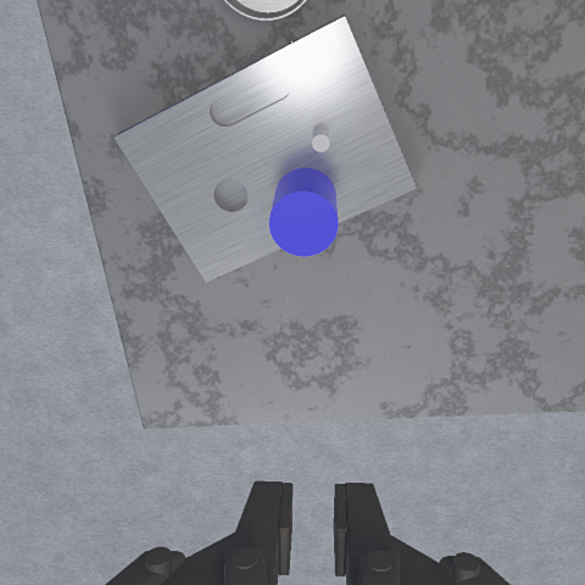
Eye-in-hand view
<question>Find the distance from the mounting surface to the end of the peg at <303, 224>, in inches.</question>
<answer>2.3</answer>
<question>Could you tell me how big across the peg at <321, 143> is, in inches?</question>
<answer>0.5</answer>
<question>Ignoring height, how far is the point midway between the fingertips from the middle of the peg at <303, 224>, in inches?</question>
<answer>2.1</answer>
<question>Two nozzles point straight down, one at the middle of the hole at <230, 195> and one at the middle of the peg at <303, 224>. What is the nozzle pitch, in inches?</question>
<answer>2.4</answer>
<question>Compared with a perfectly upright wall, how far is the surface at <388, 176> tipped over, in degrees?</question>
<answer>90</answer>
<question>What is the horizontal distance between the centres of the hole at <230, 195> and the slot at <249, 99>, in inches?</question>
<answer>3.0</answer>
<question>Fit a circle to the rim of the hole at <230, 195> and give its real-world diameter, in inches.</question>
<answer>1.1</answer>
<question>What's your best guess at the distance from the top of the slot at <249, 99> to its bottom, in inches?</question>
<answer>0.3</answer>
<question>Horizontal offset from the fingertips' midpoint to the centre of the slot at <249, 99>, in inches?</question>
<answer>2.2</answer>
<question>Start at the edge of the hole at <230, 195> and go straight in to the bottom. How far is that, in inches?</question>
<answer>0.4</answer>
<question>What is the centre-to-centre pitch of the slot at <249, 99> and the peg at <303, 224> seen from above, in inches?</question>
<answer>3.4</answer>
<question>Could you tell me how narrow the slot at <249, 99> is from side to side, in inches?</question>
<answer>0.9</answer>
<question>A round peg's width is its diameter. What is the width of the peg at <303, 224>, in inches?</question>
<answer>1.9</answer>
